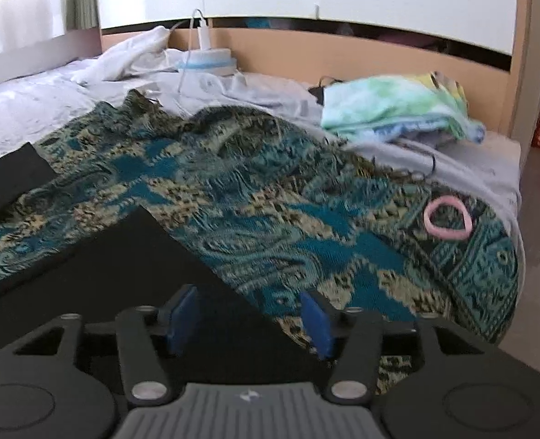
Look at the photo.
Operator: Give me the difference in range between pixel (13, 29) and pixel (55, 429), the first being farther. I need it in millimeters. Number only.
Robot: 1007
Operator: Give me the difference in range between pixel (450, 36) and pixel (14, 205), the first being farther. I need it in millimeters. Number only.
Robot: 166
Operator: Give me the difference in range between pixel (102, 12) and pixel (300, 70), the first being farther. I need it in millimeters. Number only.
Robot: 466
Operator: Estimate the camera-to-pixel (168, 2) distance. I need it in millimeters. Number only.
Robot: 873
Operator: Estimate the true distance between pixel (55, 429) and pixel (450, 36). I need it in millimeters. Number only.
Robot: 646
